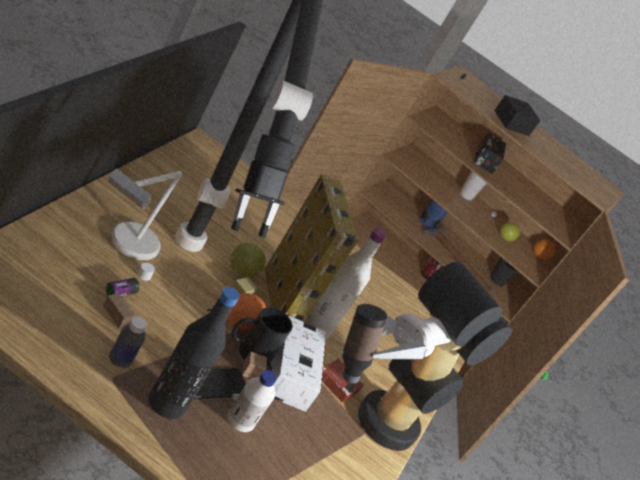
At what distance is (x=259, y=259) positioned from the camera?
6.762 feet

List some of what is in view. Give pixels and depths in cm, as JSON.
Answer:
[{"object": "bottle", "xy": [362, 340], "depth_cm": 151.4}]

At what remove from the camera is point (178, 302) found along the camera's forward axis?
1.931 metres

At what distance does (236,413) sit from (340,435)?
0.824 ft

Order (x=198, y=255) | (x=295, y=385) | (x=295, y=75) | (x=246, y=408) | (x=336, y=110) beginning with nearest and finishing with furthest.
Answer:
(x=295, y=75), (x=246, y=408), (x=295, y=385), (x=198, y=255), (x=336, y=110)

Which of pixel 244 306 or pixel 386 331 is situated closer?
pixel 386 331

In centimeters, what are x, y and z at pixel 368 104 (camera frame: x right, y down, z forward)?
(15.4, -43.0, 288.3)

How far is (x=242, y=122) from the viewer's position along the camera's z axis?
1931mm

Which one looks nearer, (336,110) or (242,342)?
(242,342)

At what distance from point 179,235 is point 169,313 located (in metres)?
0.236

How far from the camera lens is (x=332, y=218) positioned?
1884 mm

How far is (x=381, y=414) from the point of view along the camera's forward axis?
6.241 feet

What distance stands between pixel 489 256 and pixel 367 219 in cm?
47.9

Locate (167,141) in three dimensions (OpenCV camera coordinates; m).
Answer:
(-0.399, -0.258, 2.378)

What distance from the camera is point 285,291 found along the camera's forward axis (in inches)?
79.03

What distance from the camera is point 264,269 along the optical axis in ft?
7.066

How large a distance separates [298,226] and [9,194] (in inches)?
24.26

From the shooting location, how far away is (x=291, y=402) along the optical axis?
1.851m
